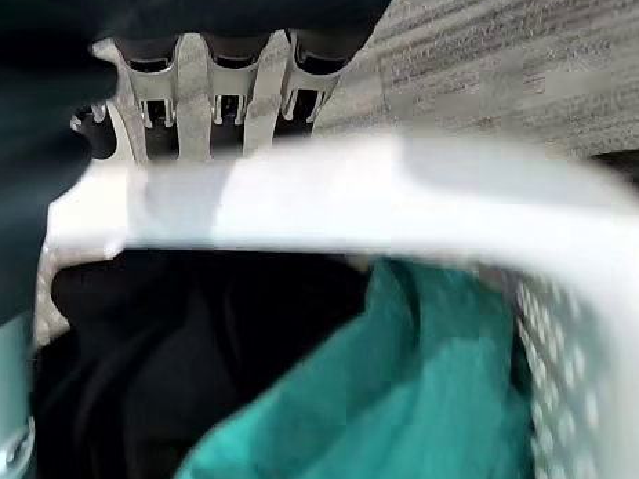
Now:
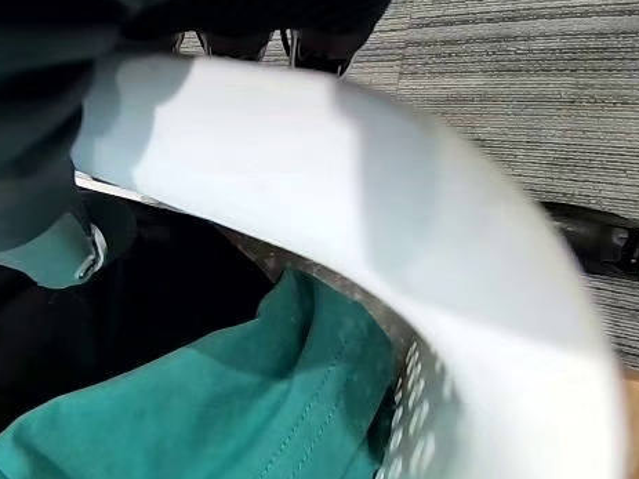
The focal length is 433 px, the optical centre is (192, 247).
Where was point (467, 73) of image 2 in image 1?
[448, 65]
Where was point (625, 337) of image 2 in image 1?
out of view
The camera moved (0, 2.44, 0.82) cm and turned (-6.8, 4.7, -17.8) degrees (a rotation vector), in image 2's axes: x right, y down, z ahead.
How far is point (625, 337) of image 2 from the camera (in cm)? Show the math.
Same point in image 1: out of view, so can't triangulate
Depth by eye ≈ 44.2 cm
